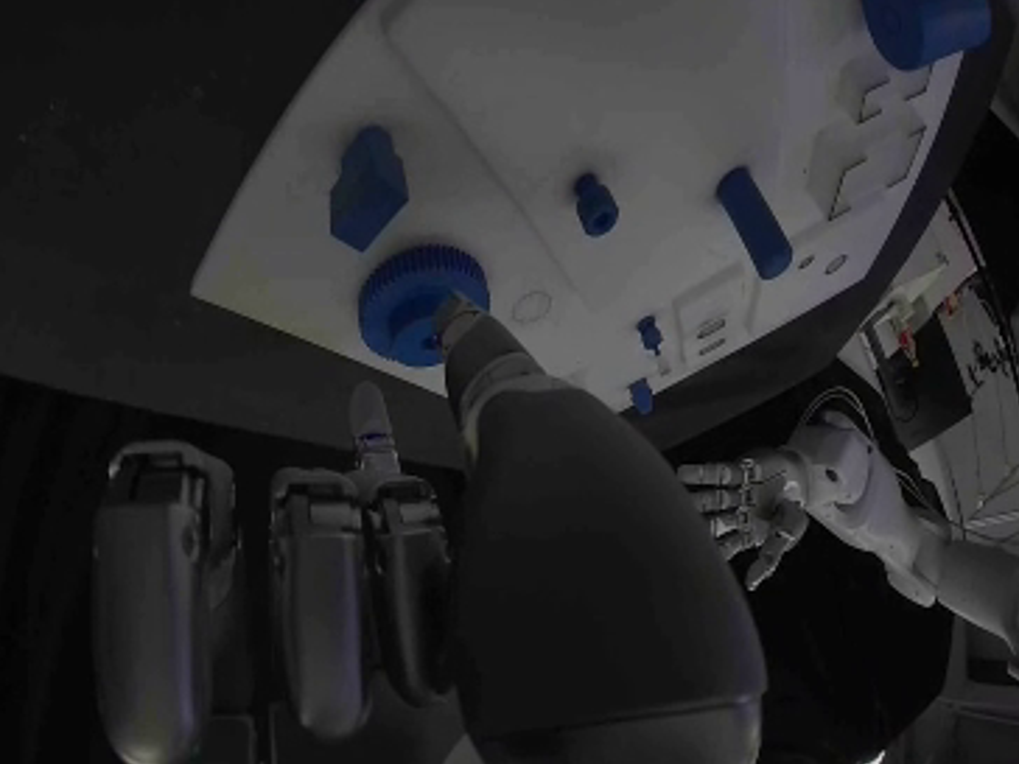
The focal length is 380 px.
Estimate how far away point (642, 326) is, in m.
0.238
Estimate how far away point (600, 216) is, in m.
0.115
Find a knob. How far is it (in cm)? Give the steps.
Location: (424, 298)
Edges: (377, 350), (465, 252)
Apparent span = sqrt((465 - 377)^2 + (350 - 252)^2) = 132 px
Real span: about 5.2 cm
Distance from the camera = focal length * real span / apparent span = 380 * 5.2 / 132 = 15.0 cm
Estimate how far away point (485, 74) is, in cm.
8.0
